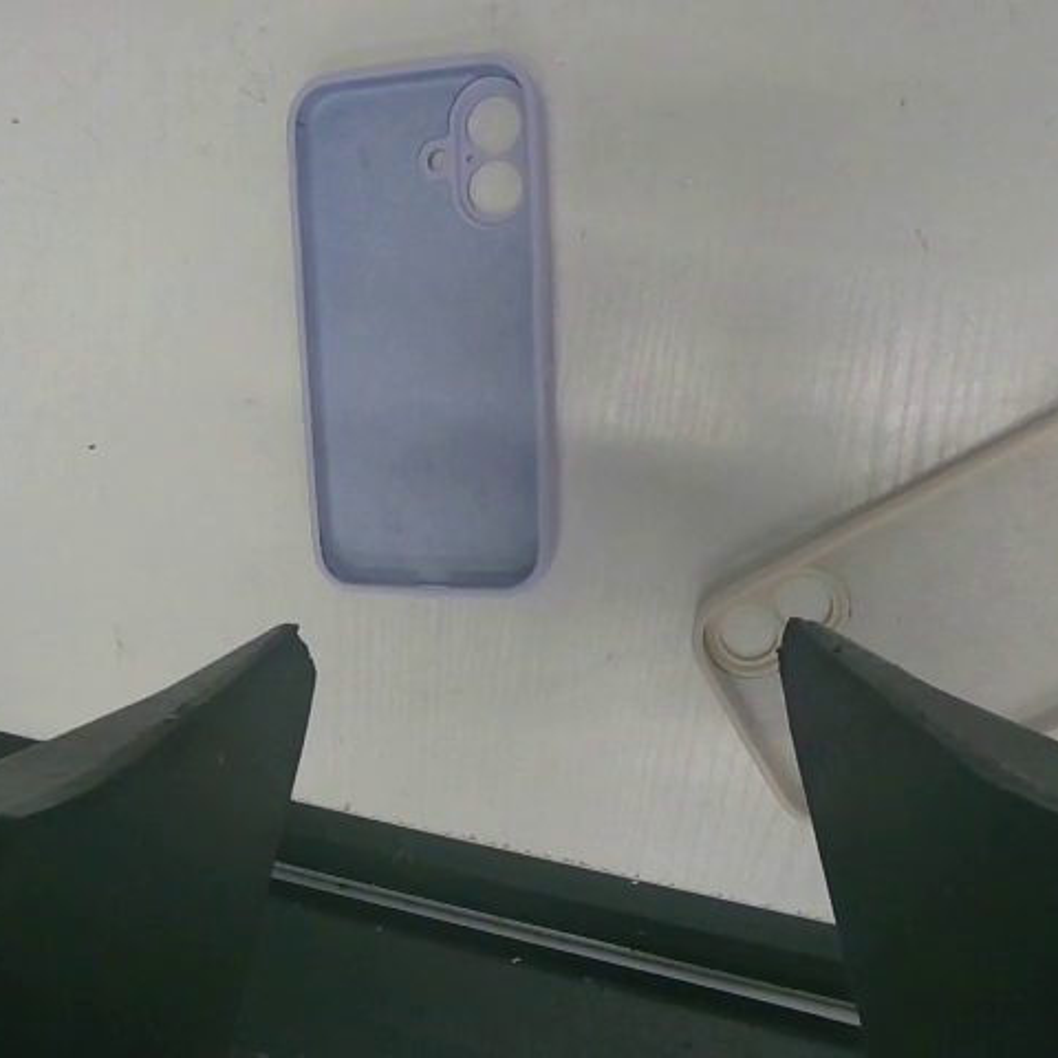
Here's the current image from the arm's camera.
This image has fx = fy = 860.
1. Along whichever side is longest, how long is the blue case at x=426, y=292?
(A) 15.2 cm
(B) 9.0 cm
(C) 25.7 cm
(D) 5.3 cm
A
